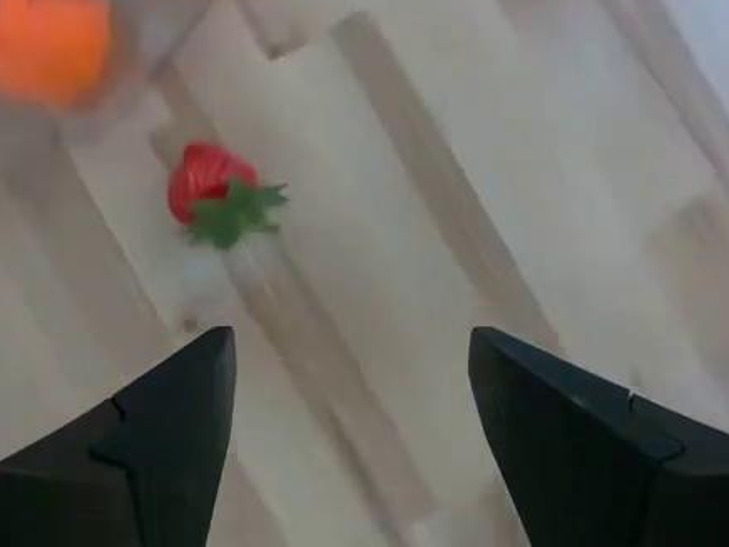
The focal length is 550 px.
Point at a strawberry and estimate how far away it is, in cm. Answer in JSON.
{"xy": [223, 203], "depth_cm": 18.7}
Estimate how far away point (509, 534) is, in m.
0.210
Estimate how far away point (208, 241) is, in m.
0.213
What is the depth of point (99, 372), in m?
0.214
